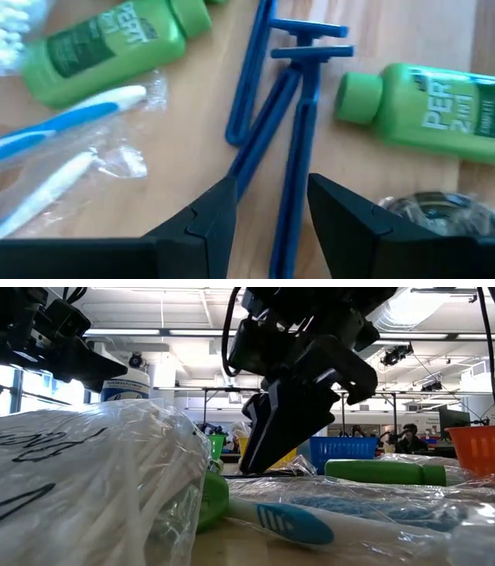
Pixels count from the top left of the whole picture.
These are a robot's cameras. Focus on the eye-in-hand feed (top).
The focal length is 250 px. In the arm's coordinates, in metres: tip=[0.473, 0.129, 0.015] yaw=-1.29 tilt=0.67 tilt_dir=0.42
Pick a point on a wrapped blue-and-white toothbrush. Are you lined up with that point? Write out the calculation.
Wrapped blue-and-white toothbrush: pixel (73, 116)
Going straight down, the gripper lands at: (277, 185)
Offset right in the image: about -0.104 m
Offset up in the image: about 0.035 m
Image right, in the arm's axes = (cos(yaw), sin(yaw)) = (cos(-1.29), sin(-1.29)) = (0.277, -0.961)
Image up, in the arm's axes = (-sin(yaw), cos(yaw)) = (0.961, 0.277)
Move = offset right * image right + offset up * image up = -0.104 * (0.277, -0.961) + 0.035 * (0.961, 0.277) = (0.005, 0.110) m
Goal = tip + move = (0.473, 0.129) + (0.005, 0.110) = (0.478, 0.239) m
Distance to move = sqrt(0.005^2 + 0.110^2) = 0.110 m
Lined up (within 0.02 m)? 0.110 >= 0.02, so no
